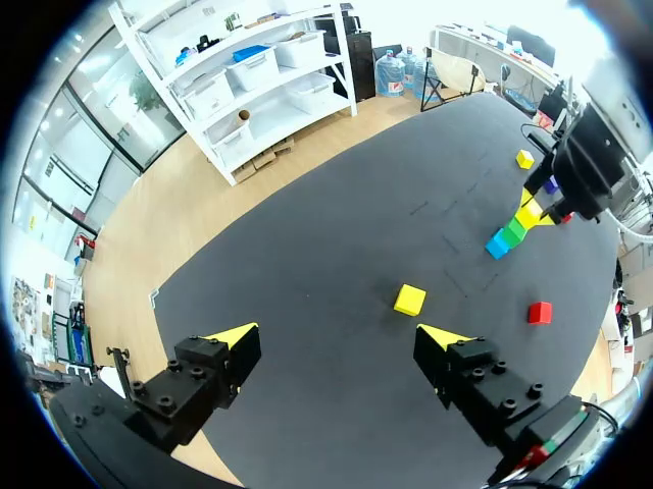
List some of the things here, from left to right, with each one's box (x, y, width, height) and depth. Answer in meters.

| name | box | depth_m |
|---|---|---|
| white storage bin | [182, 68, 53, 52] | 0.801 |
| white storage bin | [206, 114, 48, 52] | 1.149 |
| white storage bin | [285, 72, 50, 42] | 1.195 |
| yellow cube | [394, 284, 32, 32] | 0.244 |
| blue cube | [486, 229, 24, 31] | 0.254 |
| green cube | [501, 218, 25, 31] | 0.222 |

